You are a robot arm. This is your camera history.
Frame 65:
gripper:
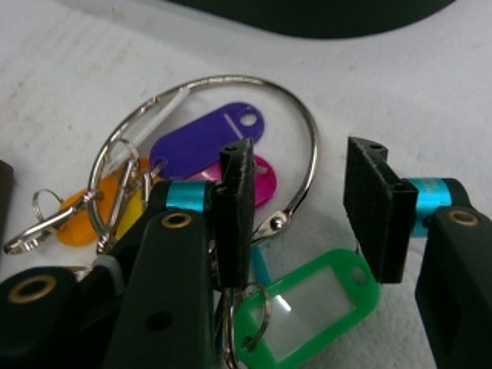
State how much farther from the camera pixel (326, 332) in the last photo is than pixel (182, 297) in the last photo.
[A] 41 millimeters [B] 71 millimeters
A
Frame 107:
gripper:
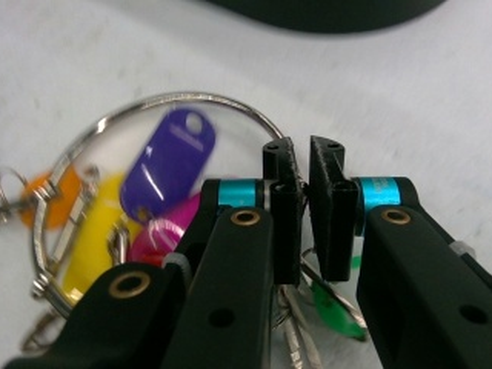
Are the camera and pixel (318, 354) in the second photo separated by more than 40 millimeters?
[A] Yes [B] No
A
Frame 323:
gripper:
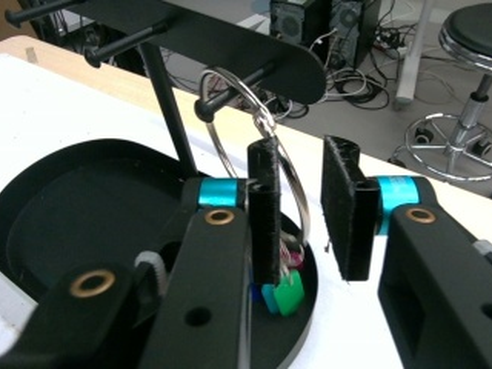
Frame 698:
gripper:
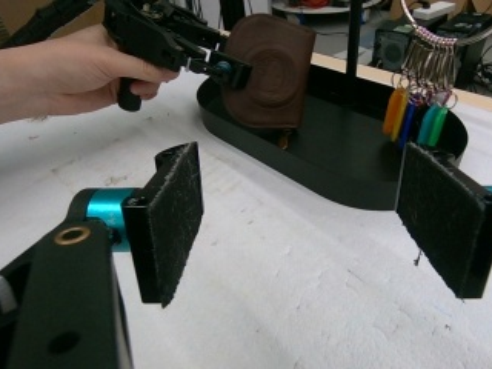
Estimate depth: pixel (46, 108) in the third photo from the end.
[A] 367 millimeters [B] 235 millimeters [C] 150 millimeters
C
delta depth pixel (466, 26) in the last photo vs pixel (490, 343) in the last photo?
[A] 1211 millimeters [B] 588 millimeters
A
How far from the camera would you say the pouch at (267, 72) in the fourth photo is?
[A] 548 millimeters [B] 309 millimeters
B
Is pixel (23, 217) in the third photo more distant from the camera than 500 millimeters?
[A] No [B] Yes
A
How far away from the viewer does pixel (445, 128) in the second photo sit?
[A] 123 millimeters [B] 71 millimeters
A
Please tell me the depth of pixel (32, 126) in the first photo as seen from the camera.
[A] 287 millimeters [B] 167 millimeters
B
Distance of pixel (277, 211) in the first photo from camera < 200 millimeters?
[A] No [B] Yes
B
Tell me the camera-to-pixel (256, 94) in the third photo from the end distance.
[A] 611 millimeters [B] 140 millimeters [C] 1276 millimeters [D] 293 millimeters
B
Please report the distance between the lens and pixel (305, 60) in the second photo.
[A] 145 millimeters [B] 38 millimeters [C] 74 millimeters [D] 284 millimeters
A
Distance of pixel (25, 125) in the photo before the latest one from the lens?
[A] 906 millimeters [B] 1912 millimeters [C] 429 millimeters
C
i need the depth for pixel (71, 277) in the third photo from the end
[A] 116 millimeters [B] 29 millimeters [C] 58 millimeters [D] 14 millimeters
A
